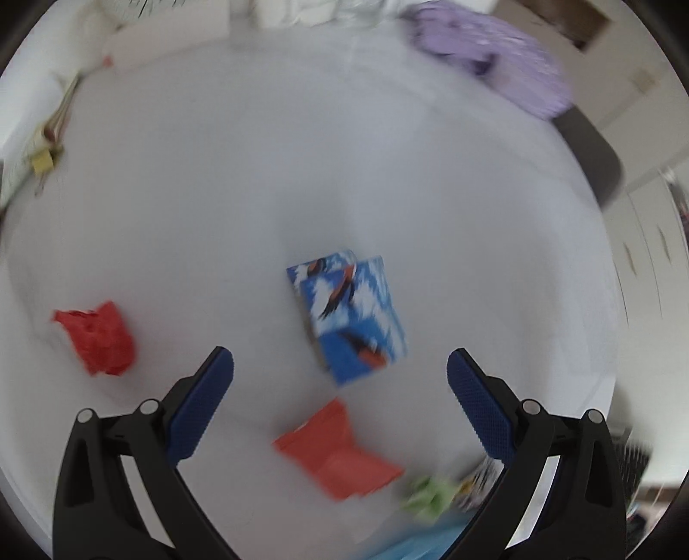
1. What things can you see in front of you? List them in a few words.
table, red crumpled pieces, blue patterned packet, green scrap, purple cloth-like item, gripper fingers
2. i need the depth for the blue wrapper at <349, 315>
Report lengths in millimetres. Just the number.
139
3. camera to the green scrap at <424, 496> distance pls
Report lengths in millimetres. Just the number.
140
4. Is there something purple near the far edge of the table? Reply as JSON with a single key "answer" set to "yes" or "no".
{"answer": "yes"}
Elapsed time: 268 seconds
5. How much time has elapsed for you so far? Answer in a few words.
268 seconds
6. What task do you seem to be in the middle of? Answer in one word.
tidying
